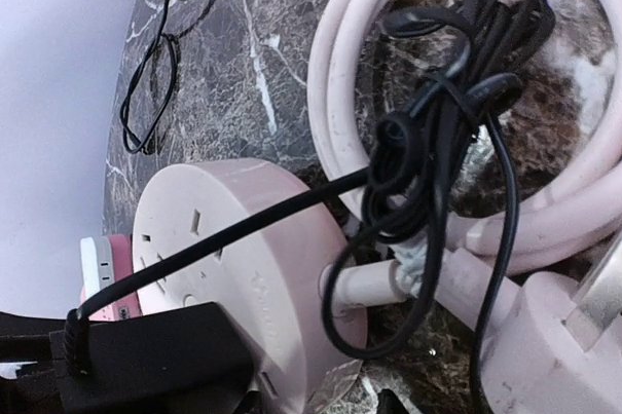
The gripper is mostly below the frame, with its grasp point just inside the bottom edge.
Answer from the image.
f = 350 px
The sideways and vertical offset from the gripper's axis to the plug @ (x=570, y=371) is three centimetres right and five centimetres up.
